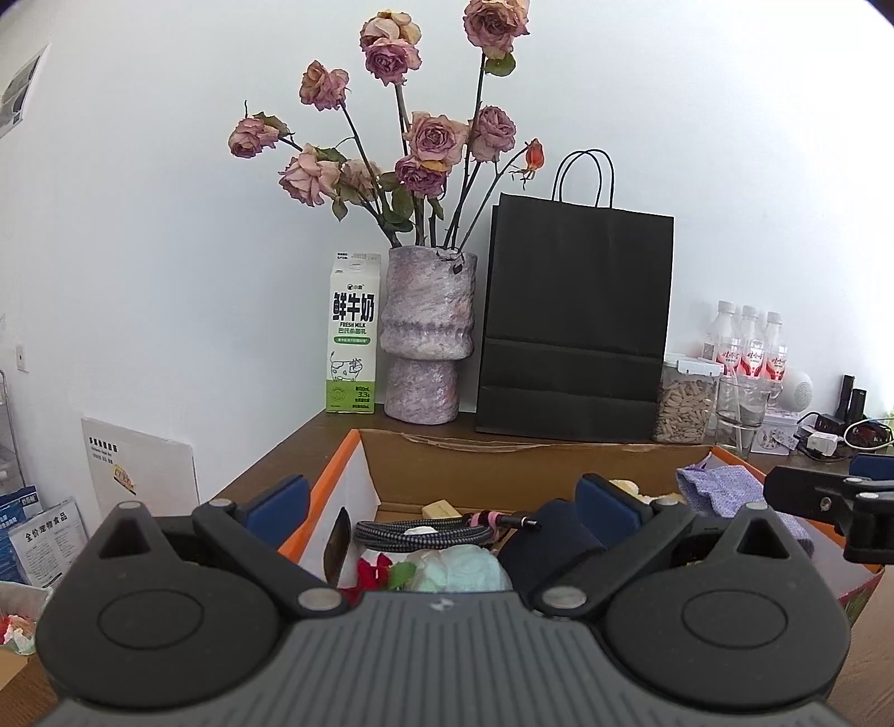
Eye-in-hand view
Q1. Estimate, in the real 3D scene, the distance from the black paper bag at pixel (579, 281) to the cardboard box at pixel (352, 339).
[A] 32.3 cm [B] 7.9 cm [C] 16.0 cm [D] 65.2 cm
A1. [A]

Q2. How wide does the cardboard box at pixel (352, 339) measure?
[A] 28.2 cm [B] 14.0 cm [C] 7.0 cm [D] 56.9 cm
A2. [C]

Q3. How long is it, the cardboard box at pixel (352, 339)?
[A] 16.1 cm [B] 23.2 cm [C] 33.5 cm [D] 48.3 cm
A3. [B]

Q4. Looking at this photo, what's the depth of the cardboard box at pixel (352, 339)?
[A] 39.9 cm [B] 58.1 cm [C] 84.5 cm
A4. [B]

